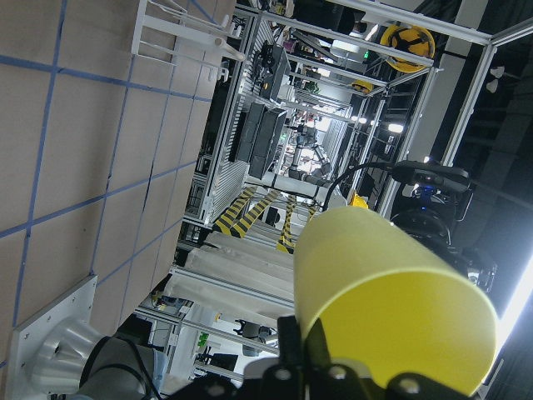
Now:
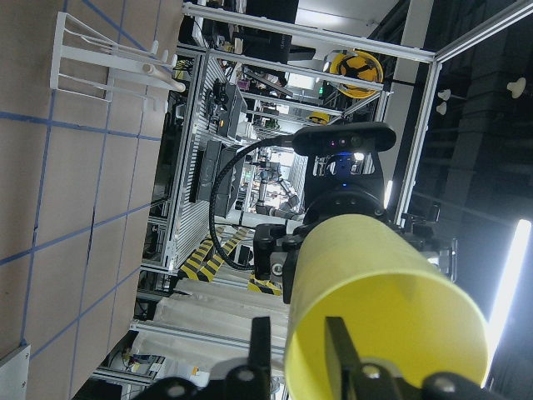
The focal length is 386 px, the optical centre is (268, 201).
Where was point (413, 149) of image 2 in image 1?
[456, 129]
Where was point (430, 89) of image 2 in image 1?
[481, 71]
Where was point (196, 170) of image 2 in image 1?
[238, 131]
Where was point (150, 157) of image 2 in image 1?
[201, 117]
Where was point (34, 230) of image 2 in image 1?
[108, 178]
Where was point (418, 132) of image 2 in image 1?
[463, 114]
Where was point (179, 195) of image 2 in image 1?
[220, 153]
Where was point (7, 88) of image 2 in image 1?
[100, 54]
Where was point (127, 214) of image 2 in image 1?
[178, 169]
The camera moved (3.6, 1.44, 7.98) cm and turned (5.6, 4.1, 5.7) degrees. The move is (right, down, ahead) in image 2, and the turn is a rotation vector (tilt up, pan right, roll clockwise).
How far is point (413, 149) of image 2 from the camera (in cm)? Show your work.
Same point in image 1: (456, 129)
Lens distortion: small
Without the rotation = (456, 129) rotated by (-5.6, -4.1, -5.7) degrees = (415, 153)
Parallax in y = 153 - 149 = 4 px, too small to triangulate
Depth by eye ~ 141.0 cm
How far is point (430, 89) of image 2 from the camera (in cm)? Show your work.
Same point in image 1: (481, 71)
Lens distortion: small
Without the rotation = (481, 71) rotated by (-5.6, -4.1, -5.7) degrees = (430, 98)
Parallax in y = 98 - 89 = 9 px, too small to triangulate
Depth by eye ~ 136.2 cm
